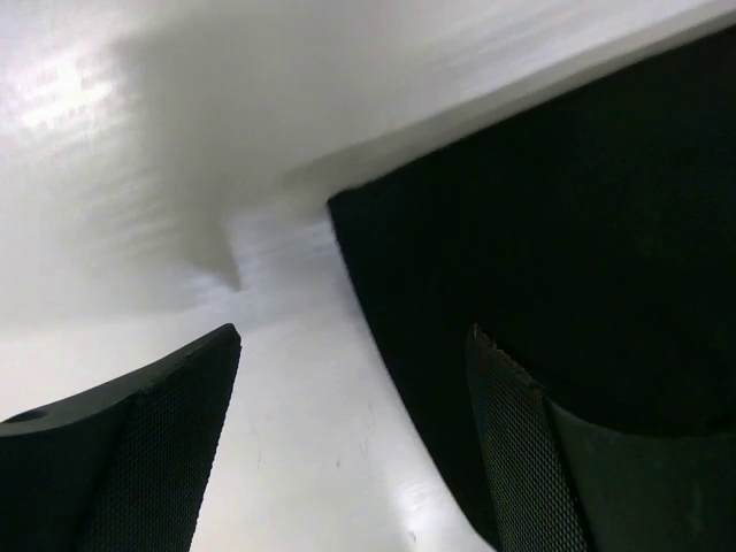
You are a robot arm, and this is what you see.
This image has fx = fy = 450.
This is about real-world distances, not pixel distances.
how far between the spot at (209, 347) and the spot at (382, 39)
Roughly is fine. 10 centimeters
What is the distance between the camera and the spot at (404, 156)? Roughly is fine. 15 centimeters
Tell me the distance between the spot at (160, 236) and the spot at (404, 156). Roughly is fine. 8 centimeters
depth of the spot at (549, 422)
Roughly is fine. 8 centimeters
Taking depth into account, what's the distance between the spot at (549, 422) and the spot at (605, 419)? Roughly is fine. 1 centimeter
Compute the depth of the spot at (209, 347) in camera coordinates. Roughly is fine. 12 centimeters
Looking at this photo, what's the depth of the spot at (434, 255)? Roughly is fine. 17 centimeters
